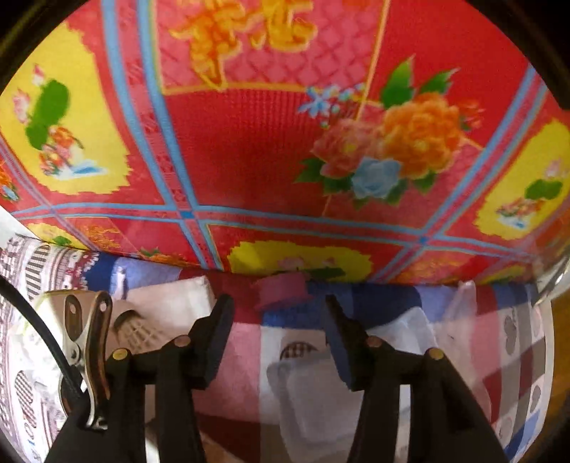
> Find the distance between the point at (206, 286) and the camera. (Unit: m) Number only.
0.154
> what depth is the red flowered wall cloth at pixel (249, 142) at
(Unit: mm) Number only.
72
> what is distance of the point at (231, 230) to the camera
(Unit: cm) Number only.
12.7
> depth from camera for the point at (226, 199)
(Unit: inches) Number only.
4.0
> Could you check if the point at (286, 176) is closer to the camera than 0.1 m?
yes
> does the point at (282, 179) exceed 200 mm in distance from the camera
no
